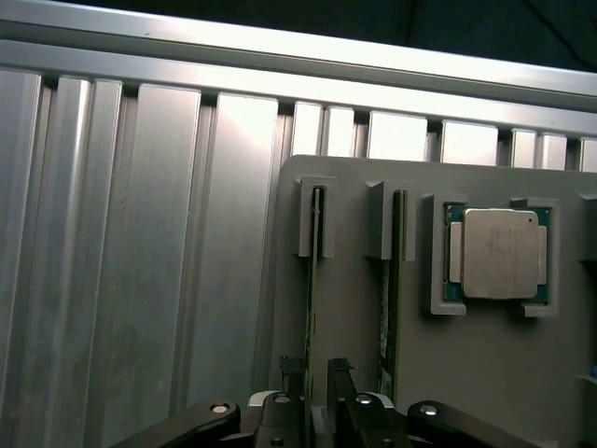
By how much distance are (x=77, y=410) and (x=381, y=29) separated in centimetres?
115.5

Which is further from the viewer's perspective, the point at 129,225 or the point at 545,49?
the point at 545,49

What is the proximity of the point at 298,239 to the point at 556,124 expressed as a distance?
16.1 cm

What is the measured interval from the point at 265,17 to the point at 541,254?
1065mm

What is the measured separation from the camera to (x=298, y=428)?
91mm

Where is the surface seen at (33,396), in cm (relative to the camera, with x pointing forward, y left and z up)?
(18.0, 13.1, -8.3)

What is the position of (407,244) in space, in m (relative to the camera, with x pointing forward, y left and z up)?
(0.161, -0.048, -0.007)

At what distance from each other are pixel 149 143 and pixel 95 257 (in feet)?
0.21

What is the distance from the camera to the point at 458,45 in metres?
1.08

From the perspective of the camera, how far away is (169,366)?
0.18m

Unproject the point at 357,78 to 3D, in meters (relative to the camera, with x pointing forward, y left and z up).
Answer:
(0.198, -0.032, 0.081)

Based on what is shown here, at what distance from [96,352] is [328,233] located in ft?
0.43

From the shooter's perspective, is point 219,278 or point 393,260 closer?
point 393,260

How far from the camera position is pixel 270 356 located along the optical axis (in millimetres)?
186

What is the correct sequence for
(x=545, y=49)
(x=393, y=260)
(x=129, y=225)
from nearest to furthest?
(x=393, y=260) → (x=129, y=225) → (x=545, y=49)

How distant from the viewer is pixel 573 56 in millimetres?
1108

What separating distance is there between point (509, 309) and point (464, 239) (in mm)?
49

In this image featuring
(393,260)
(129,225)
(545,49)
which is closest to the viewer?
(393,260)

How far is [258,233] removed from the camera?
189 mm

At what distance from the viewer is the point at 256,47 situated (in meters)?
0.19

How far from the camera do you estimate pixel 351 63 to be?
0.19 metres

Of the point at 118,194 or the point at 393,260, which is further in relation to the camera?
the point at 118,194

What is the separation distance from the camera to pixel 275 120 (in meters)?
0.19
